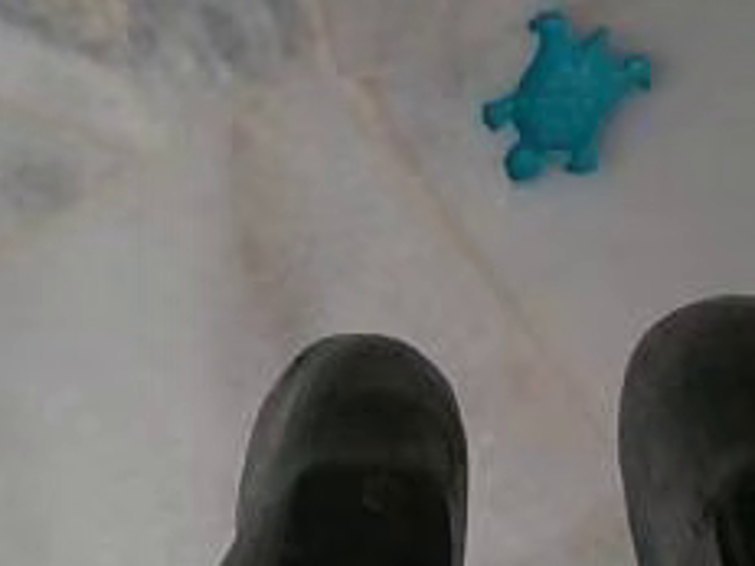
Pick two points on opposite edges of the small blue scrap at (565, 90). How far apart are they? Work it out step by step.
True size ≈ 8.9 cm
Edges: (510, 178), (605, 29)
Apparent size = √((605 - 510)² + (178 - 29)²) = 177 px
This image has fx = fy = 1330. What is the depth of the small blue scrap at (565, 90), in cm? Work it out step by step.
Distance = focal length × true size / apparent size = 1330 × 8.9 / 177 = 66.9 cm
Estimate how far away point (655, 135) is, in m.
0.66
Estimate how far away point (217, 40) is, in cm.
70.6
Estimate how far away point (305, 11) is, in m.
0.70
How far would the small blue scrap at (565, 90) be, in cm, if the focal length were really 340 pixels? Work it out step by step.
Distance = focal length × true size / apparent size = 340 × 8.9 / 177 = 17.1 cm
